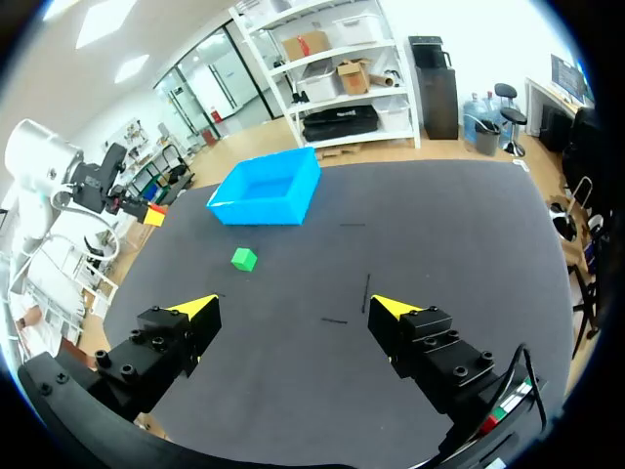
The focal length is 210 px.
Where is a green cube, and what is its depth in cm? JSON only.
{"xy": [242, 258], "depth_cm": 35.3}
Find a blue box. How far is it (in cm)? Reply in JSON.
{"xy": [259, 211], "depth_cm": 39.4}
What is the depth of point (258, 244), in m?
0.402
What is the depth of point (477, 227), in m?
0.239
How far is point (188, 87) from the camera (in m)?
3.065
